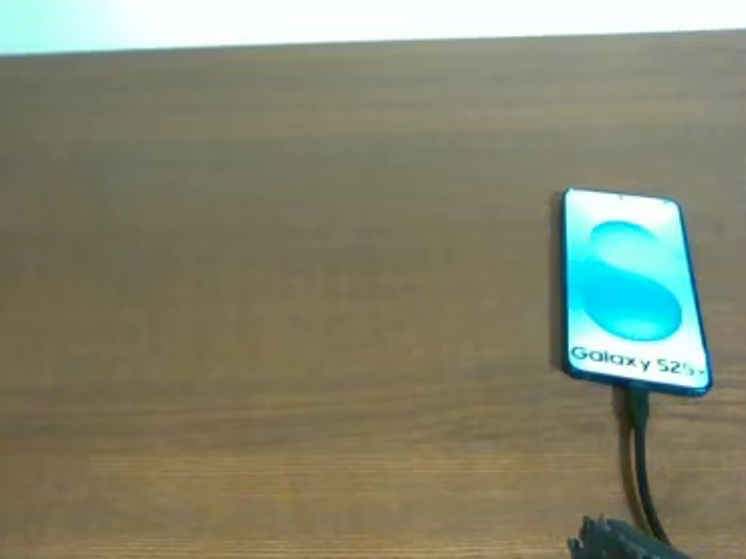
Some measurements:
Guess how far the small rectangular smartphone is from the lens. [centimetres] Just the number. 37.9
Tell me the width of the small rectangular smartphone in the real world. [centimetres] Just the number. 7.8
